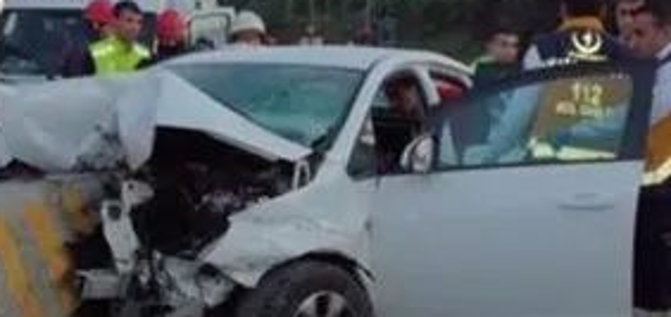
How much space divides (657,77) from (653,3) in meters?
0.60

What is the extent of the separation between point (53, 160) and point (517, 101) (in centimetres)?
200

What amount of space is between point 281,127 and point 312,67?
51cm

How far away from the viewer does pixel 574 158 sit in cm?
659

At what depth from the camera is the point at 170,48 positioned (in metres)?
10.3

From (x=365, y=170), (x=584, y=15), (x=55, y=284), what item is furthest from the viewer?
(x=584, y=15)

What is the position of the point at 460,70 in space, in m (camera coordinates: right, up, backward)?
(0.62, 0.44, -7.76)

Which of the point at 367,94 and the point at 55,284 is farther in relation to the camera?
the point at 367,94

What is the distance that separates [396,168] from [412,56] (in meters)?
1.02

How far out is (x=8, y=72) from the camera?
1596 centimetres

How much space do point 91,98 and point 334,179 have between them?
1045mm

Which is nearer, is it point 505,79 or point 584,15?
point 505,79

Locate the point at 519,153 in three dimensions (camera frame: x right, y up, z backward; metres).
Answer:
(0.79, 0.02, -6.65)

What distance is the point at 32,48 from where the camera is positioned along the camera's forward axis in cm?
1636

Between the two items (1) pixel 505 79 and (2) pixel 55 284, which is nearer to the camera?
(2) pixel 55 284

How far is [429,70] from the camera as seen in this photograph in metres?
7.50

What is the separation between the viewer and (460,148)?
6.63m

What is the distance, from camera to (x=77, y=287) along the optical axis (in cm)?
552

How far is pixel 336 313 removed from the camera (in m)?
6.09

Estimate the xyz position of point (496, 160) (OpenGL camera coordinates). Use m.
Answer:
(0.68, -0.01, -6.62)

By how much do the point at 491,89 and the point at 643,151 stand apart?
0.70 meters

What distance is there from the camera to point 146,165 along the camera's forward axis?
238 inches

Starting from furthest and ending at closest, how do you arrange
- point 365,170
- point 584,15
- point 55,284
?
point 584,15, point 365,170, point 55,284
